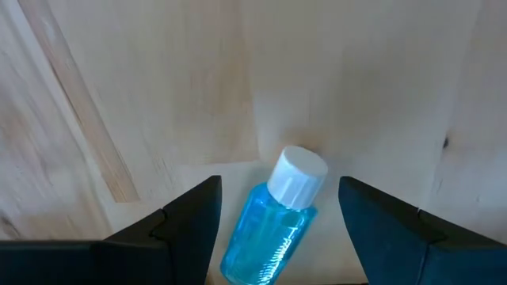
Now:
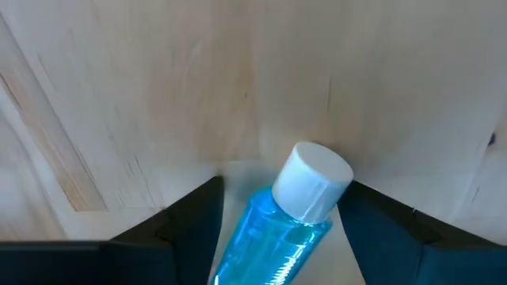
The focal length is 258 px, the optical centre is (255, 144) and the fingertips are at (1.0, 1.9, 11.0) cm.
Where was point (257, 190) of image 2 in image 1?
[257, 183]
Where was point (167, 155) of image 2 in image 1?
[186, 156]
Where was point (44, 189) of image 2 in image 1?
[94, 185]
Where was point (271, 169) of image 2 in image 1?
[267, 167]
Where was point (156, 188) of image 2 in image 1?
[178, 183]
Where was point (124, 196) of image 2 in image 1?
[154, 190]
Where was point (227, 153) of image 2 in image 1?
[233, 154]
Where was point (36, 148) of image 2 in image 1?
[89, 152]
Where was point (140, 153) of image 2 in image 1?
[165, 154]
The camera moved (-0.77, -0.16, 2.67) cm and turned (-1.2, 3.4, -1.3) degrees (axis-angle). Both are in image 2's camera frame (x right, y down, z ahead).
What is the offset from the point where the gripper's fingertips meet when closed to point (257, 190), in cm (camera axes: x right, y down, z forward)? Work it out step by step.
In image 1: (257, 183)
Lens distortion: small
Without the rotation = (257, 183) rotated by (1.2, -3.4, 1.3) degrees = (241, 177)
Parallax in x = 241 - 257 = -16 px
Pixels from centre = 241 - 255 = -14 px
Depth = (focal length * move right - pixels from centre * move ahead) / parallax = (258 * (-0.77) - (-14) * 2.67) / (-16) = (-198.66 - (-37.38)) / (-16) = -161.28 / (-16) = 10.1 cm
Right of the camera = (x - centre x) * depth / focal length = (257 - 255) * 10.1 / 258 = 0.1 cm
Down from the camera = (y - centre y) * depth / focal length = (190 - 144) * 10.1 / 258 = 1.8 cm
From the fingertips = (right, down, depth) - fingertips = (0.1, 1.8, 10.1) - (1.0, 1.9, 11.0) = (-0.9, -0.1, -0.9) cm
If I closed now, would that point be between the fingertips? yes
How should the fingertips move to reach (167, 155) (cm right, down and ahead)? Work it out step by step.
In image 1: (186, 156)
Lens distortion: small
Without the rotation = (186, 156) rotated by (1.2, -3.4, 1.3) degrees = (169, 149)
Parallax in y = 149 - 155 = -6 px, too small to triangulate
Estimated depth ~ 9.7 cm
Right of the camera = (x - centre x) * depth / focal length = (167 - 255) * 9.7 / 258 = -3.3 cm
Down from the camera = (y - centre y) * depth / focal length = (155 - 144) * 9.7 / 258 = 0.4 cm
From the fingertips = (right, down, depth) - fingertips = (-3.3, 0.4, 9.7) - (1.0, 1.9, 11.0) = (-4.3, -1.5, -1.3) cm
If I closed now, would that point be between the fingertips? no
